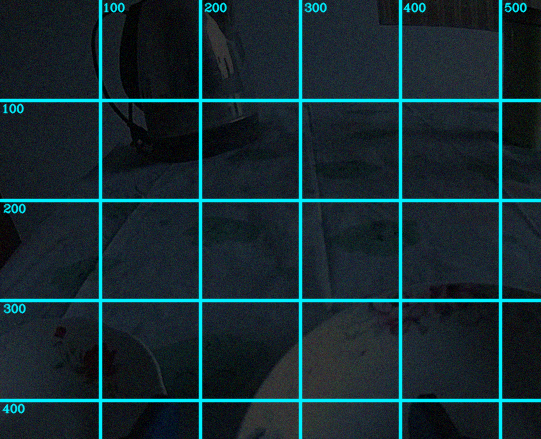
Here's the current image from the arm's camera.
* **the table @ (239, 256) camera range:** 0.28 m
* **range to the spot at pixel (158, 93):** 0.49 m
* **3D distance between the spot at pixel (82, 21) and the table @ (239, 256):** 1.82 m
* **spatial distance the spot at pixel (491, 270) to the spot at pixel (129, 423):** 0.22 m
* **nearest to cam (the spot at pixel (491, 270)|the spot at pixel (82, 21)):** The spot at pixel (491, 270)
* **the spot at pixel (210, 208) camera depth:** 0.36 m
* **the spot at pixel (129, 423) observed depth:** 0.15 m
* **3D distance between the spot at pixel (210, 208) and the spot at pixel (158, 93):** 0.23 m
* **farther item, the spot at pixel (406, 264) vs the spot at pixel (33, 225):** The spot at pixel (33, 225)
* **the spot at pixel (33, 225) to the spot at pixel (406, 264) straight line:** 2.36 m
